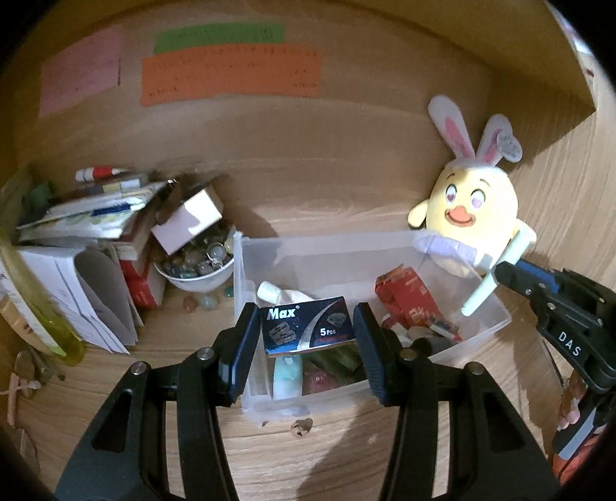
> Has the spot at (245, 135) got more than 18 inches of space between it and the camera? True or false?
false
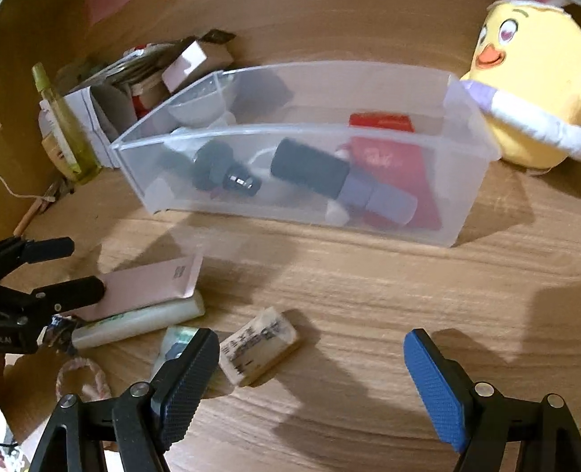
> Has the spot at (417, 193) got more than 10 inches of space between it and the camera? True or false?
false
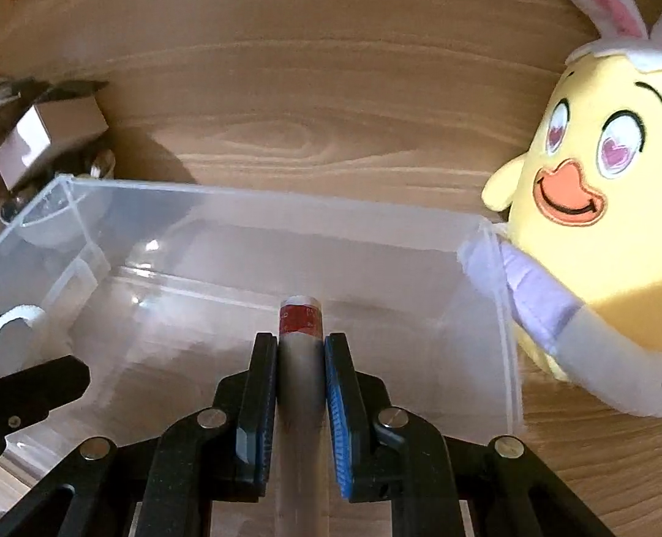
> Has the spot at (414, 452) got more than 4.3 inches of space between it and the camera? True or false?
false
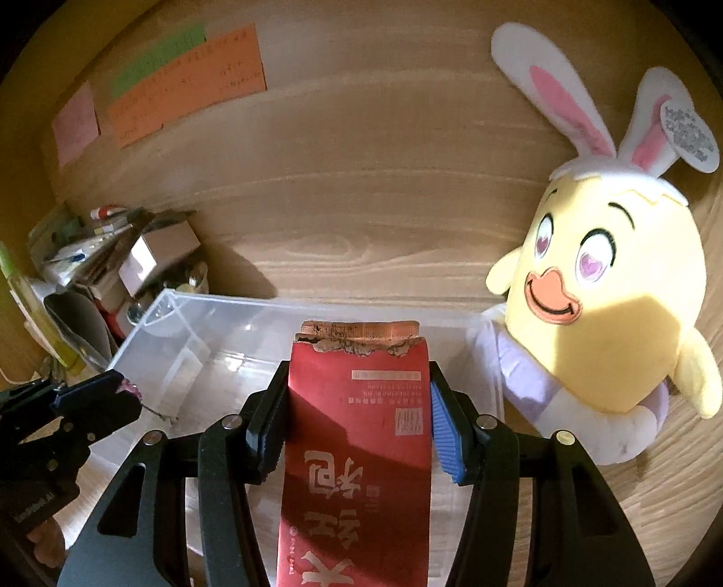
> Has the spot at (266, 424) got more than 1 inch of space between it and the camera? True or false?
true
